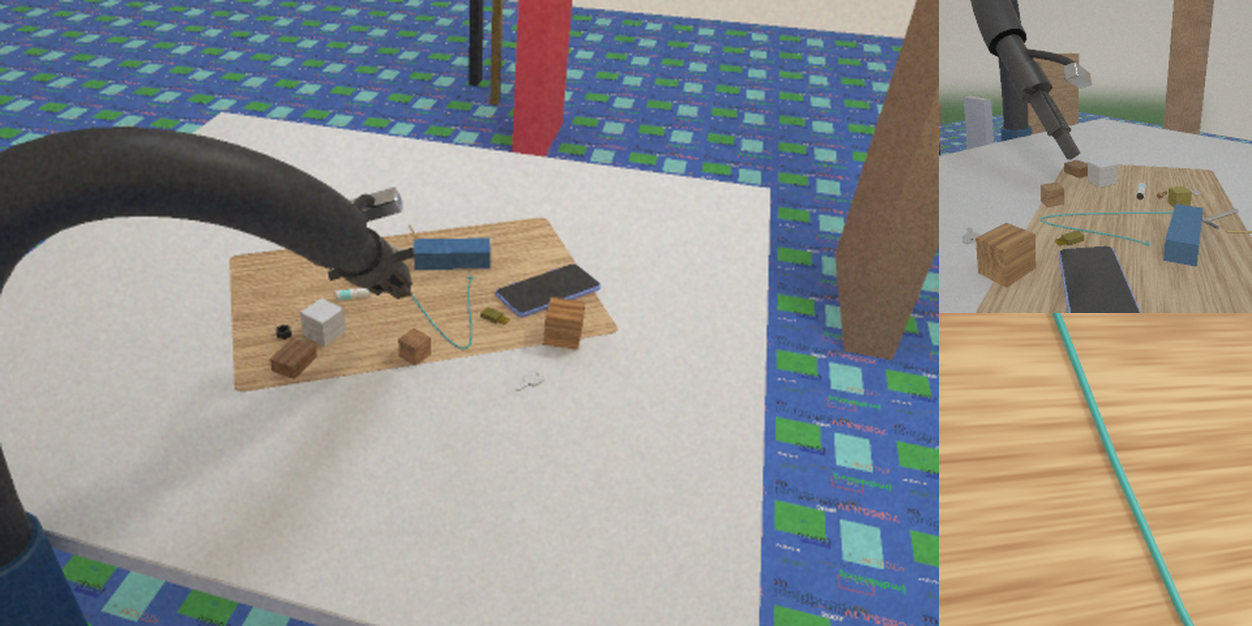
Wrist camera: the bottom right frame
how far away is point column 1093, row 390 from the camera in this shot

roughly 230 millimetres

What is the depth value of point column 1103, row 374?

roughly 233 millimetres

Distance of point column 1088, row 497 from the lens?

roughly 213 millimetres

